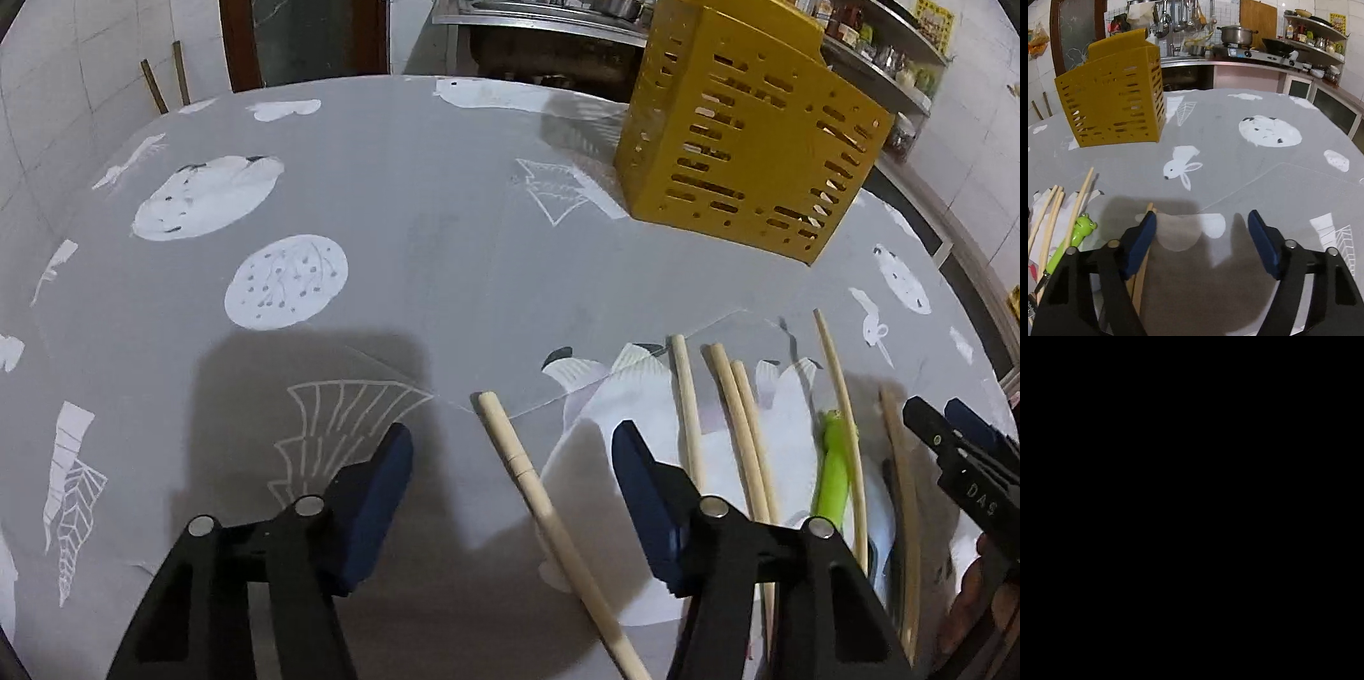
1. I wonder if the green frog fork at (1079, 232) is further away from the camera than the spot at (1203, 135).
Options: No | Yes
No
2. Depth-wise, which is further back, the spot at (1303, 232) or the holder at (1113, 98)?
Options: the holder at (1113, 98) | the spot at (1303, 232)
the holder at (1113, 98)
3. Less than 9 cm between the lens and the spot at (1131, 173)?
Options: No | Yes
No
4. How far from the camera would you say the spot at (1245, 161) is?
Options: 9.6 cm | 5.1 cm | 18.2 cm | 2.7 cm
18.2 cm
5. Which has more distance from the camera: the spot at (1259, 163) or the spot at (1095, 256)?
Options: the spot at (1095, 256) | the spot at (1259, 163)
the spot at (1259, 163)
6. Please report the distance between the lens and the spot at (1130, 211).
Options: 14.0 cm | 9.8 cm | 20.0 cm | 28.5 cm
14.0 cm
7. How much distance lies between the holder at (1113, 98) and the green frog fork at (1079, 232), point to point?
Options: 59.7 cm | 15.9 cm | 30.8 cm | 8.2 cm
15.9 cm
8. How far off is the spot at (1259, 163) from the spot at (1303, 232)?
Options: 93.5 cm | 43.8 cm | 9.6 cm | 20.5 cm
9.6 cm
